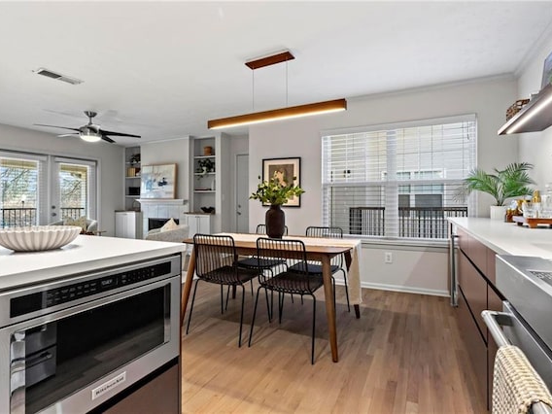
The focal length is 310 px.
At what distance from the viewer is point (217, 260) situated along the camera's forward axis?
9.56 feet

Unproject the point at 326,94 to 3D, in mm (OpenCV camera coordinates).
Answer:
(653, -1454, 3955)

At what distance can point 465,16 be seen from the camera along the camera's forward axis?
88.7 inches

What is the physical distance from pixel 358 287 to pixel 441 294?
160 centimetres

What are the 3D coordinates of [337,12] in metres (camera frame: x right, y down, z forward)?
(0.46, -1.44, 2.25)

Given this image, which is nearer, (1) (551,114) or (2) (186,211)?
(1) (551,114)

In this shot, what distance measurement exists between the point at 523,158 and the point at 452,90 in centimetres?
110

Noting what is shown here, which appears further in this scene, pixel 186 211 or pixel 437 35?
pixel 186 211

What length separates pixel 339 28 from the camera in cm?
246

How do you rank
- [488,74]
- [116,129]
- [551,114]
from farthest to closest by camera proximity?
[116,129] > [488,74] > [551,114]

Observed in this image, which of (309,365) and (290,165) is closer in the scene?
(309,365)

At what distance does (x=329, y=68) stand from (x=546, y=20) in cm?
177

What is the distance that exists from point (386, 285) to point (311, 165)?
195 cm

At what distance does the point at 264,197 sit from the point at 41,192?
5.64 meters

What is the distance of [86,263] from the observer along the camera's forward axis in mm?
1055

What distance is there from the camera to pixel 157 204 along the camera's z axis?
23.4ft

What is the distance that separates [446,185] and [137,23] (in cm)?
360

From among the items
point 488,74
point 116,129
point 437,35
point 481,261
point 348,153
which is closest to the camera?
point 481,261

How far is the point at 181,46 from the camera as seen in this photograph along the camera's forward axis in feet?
9.21

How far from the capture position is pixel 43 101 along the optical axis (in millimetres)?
4399

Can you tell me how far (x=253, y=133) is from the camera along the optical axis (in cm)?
504

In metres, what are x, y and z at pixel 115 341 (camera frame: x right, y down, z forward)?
(-0.60, 0.50, 1.17)

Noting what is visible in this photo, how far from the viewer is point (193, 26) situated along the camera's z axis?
2.50 m
